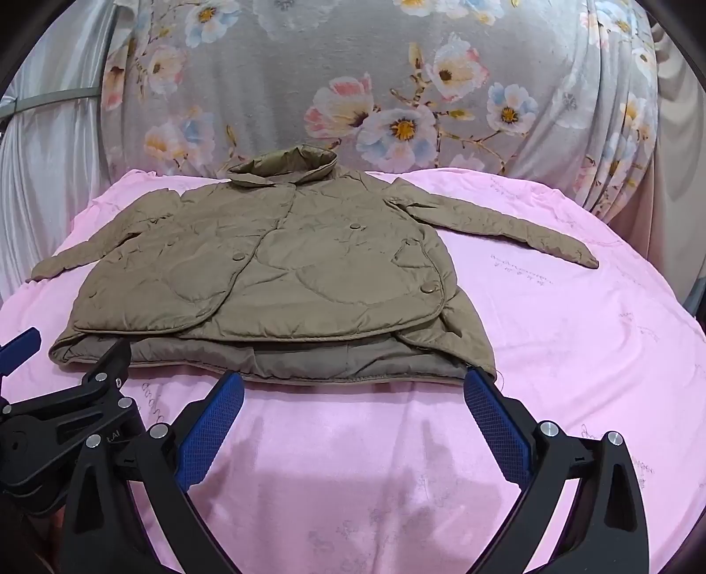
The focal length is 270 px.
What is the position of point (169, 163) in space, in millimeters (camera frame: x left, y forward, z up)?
(593, 645, 427)

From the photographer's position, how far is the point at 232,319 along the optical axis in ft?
0.622

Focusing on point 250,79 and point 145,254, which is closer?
point 145,254

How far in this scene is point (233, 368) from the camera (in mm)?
168

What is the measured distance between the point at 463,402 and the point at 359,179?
20.18 inches

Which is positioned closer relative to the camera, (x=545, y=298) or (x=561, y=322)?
(x=561, y=322)

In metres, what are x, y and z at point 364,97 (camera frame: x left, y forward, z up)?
(-0.025, 0.558, 0.506)

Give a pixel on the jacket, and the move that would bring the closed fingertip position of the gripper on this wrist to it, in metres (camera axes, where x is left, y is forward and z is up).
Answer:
(274, 274), offset (0.076, 0.118, 0.058)

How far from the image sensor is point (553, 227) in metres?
0.527

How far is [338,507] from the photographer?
118 millimetres

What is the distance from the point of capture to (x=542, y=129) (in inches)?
21.42

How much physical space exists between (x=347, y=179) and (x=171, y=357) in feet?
1.658

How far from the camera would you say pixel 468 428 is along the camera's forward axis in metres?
0.156

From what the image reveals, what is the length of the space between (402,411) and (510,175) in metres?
0.812

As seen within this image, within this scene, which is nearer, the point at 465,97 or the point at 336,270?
the point at 336,270

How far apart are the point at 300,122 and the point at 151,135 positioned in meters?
0.500

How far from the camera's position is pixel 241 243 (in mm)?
286

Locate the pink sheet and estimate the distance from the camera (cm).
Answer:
(574,353), 20.4 cm

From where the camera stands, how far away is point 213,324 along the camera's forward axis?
18.6 centimetres
